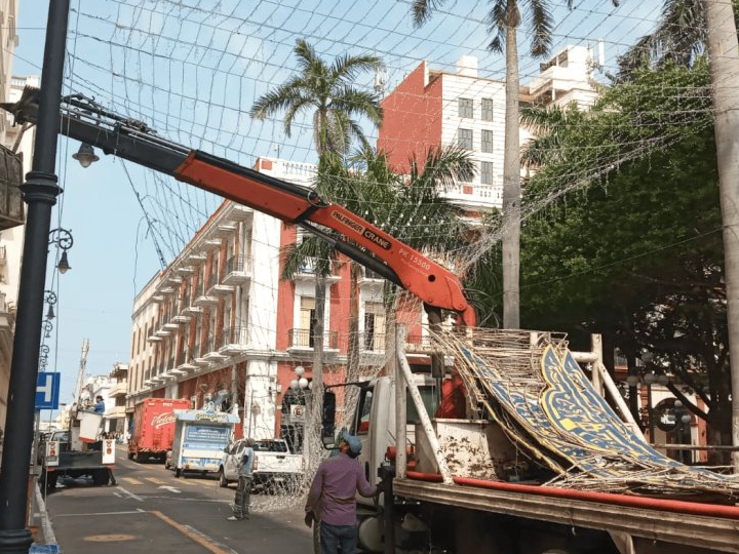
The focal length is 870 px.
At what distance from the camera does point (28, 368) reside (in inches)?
244

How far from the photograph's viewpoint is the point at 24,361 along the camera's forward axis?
6181mm

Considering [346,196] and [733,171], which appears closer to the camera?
[733,171]

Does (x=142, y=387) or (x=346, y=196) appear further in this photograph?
(x=142, y=387)

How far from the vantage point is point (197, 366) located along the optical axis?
55664 mm

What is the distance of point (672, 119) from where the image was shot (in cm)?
2003

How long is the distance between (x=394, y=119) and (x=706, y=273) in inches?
1077

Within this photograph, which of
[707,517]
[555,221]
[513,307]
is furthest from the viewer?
[555,221]

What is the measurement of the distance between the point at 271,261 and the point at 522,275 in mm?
21168

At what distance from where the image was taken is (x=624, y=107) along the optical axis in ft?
69.6

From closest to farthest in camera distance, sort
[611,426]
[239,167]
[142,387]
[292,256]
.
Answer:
[611,426] < [239,167] < [292,256] < [142,387]

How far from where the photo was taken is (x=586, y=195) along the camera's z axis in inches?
936

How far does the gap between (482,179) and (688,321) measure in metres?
29.8

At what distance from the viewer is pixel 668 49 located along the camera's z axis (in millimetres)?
23564

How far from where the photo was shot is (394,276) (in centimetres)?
1307

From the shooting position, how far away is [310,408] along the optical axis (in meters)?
24.4

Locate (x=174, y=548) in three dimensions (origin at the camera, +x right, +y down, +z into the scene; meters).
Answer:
(-3.15, 4.39, 14.10)

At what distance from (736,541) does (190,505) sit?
18599mm

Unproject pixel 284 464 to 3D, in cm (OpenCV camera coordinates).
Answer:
(-247, 545, 2547)

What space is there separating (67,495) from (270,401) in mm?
20784

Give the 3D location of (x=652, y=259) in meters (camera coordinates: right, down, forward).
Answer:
(7.50, -0.48, 23.49)

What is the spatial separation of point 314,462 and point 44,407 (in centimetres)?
742

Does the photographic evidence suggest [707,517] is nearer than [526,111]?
Yes
